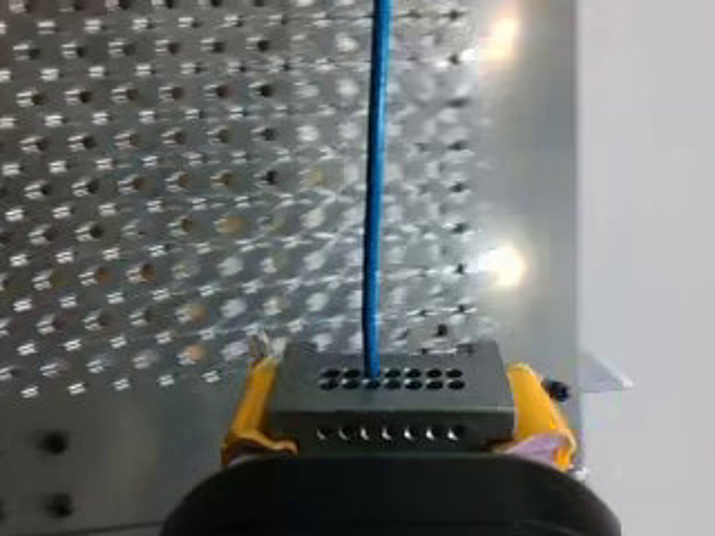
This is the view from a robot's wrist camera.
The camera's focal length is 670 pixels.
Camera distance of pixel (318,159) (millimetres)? 318
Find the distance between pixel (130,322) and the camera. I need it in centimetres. 31.5
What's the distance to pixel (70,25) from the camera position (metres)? 0.305
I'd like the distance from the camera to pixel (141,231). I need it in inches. 12.4
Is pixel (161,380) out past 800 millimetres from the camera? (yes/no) no
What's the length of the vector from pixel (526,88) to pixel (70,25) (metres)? 0.209
